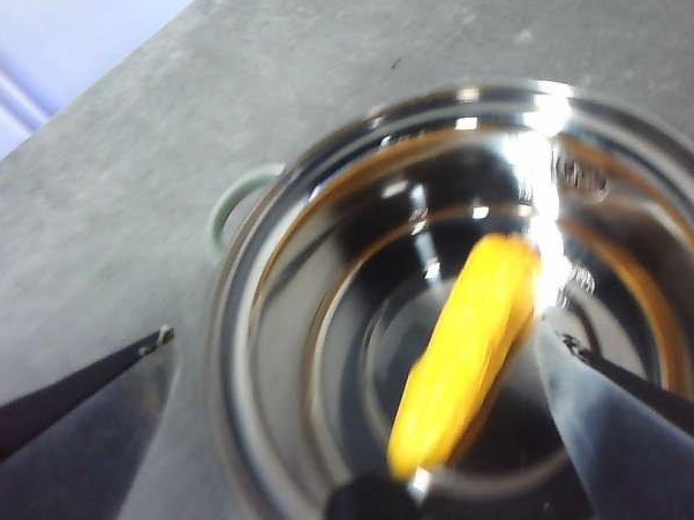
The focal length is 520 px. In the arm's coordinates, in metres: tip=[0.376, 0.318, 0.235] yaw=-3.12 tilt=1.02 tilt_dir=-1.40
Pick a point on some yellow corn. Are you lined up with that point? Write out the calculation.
Yellow corn: pixel (466, 353)
Spot straight below the gripper: (429, 467)
Error right in the image ≈ 0.023 m
Error up in the image ≈ 0.049 m
Image right, in the arm's axes = (cos(yaw), sin(yaw)) = (cos(-3.12), sin(-3.12)) = (-1.000, -0.022)
Image up, in the arm's axes = (-sin(yaw), cos(yaw)) = (0.022, -1.000)
Move = error right × image right + error up × image up = 0.023 × (-1.000, -0.022) + 0.049 × (0.022, -1.000) = (-0.022, -0.050) m
Target = tip + move = (0.376, 0.318) + (-0.022, -0.050) = (0.354, 0.268) m
Length of the move = √((-0.022)² + (-0.050)²) = 0.055 m
Lined up (within 0.02 m)? 0.055 ≥ 0.02, so no
